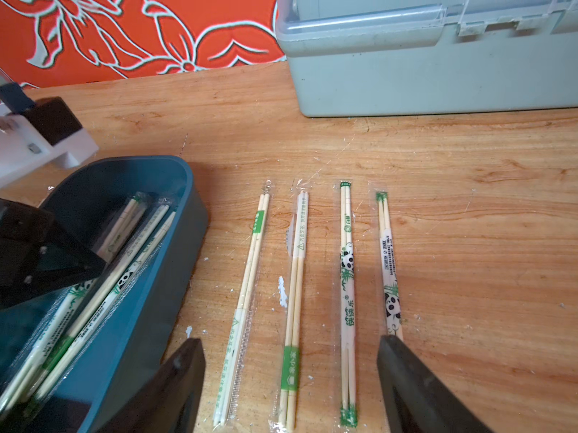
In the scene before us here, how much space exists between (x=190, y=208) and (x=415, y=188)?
9.26 inches

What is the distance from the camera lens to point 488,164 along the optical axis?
0.262 m

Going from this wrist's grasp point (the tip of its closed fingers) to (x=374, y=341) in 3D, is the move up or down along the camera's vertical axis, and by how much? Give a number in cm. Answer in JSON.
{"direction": "down", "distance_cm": 4.4}

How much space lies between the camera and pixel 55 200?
0.258 metres

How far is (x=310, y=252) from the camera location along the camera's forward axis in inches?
9.63

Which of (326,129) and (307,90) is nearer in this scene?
(307,90)

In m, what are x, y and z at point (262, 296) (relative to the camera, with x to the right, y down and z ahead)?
(-0.025, 0.070, 0.229)

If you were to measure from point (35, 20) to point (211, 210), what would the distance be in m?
0.615

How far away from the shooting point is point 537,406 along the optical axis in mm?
160

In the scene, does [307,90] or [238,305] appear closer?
[238,305]

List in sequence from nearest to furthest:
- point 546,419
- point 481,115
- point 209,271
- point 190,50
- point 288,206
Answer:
point 546,419 → point 209,271 → point 288,206 → point 481,115 → point 190,50

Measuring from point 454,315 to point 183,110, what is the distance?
473 millimetres

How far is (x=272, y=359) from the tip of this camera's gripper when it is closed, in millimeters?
121

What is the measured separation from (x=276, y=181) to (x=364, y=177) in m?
0.105

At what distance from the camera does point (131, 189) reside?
0.302 metres

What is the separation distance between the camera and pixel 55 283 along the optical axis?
19.5 cm

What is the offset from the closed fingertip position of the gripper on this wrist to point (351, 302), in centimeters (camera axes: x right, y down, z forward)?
(5.2, 2.0, 11.3)

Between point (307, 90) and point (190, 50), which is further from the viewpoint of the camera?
point (190, 50)

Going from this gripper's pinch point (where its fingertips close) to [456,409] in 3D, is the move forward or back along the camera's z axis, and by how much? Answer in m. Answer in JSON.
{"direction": "back", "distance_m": 0.035}

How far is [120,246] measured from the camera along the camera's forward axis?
11.04 inches

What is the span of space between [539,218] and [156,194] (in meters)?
0.407

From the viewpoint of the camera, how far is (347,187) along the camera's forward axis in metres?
0.274

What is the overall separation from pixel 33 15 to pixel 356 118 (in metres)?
0.695

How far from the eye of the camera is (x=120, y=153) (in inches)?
15.50

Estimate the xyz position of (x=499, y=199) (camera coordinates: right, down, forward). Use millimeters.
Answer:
(209, -16, 238)

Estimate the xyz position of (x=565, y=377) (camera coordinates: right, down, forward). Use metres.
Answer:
(0.187, 0.102, 0.165)

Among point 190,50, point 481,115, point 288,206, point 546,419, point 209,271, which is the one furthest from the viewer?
point 190,50
